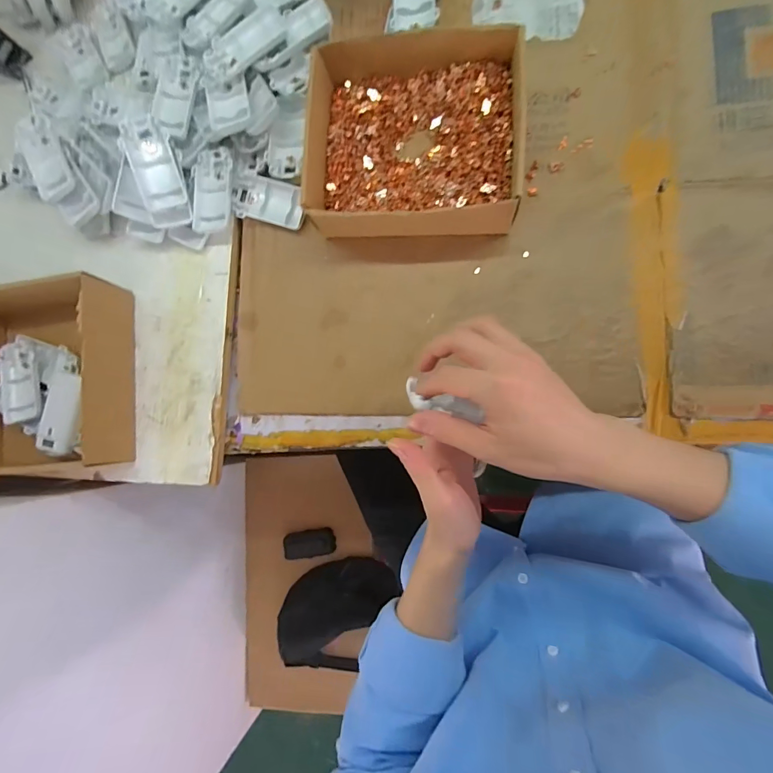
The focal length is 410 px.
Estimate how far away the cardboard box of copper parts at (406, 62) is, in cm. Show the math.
Opposite edges: (305, 133), (526, 133)
Physical size ≈ 23.2 cm
Size in pixels = 526 - 305 = 221 px
Distance from the camera = focal length * physical size / size in pixels = 410 * 23.2 / 221 = 43.0 cm
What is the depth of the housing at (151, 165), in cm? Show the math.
Opposite edges: (135, 117), (178, 227)
Physical size ≈ 13.2 cm
Size in pixels = sqrt((178 - 135)^2 + (227 - 117)^2) = 118 px
Distance from the camera = focal length * physical size / size in pixels = 410 * 13.2 / 118 = 45.9 cm
